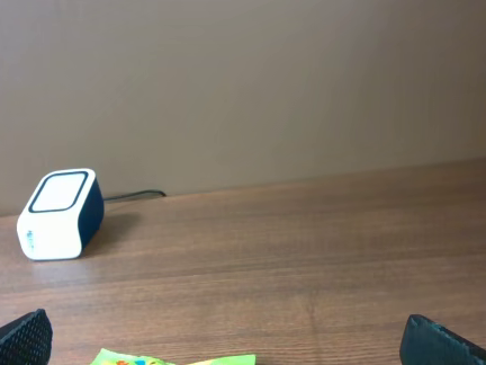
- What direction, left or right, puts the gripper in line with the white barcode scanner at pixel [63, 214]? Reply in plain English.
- The lateral correction needed for the white barcode scanner at pixel [63, 214] is to the left.
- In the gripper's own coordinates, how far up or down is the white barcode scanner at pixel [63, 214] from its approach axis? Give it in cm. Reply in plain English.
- The TCP, moving up or down in the gripper's frame to center on the white barcode scanner at pixel [63, 214], needs to go 15 cm down.
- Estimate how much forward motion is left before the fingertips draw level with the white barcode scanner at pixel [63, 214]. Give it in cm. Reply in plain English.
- Depth-wise, along the approach, the white barcode scanner at pixel [63, 214] lies in front of the fingers by 36 cm.
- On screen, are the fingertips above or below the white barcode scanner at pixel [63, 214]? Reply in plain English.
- In the picture, the fingertips are below the white barcode scanner at pixel [63, 214].
